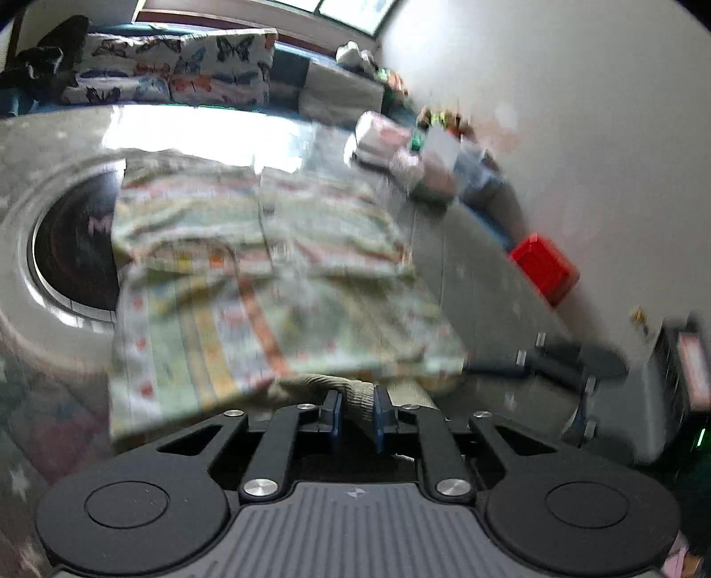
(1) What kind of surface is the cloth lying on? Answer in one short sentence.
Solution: It is lying on a smooth, dark grey tabletop.
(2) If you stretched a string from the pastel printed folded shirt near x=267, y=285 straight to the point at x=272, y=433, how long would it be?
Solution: 6.8 inches
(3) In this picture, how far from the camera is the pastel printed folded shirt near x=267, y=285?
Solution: 9.6 inches
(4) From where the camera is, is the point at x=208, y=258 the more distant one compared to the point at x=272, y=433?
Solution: yep
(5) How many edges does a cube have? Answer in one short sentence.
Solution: A cube has 12 edges.
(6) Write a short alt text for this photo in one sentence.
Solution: A robot gripper holds the edge of a pastel patterned cloth spread on a dark surface.
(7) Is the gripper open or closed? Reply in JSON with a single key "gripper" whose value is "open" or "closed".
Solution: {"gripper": "closed"}
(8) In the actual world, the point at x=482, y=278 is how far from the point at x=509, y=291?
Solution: 2.5 inches
